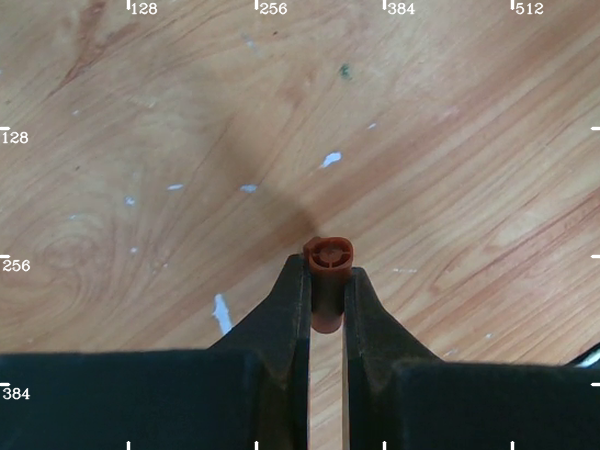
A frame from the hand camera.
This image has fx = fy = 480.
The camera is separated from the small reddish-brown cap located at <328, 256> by 12.8 cm.
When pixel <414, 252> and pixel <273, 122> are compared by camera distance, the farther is pixel <414, 252>.
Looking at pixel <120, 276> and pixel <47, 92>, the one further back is pixel <120, 276>.
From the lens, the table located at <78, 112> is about 12.8 cm away.
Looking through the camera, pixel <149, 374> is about 3.4 cm away.
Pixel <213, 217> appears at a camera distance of 14.6 cm.
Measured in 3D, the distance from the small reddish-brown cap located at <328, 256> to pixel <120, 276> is 6.8 cm.
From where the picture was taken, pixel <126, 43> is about 12.2 cm away.
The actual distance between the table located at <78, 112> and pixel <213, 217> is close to 4.6 cm.
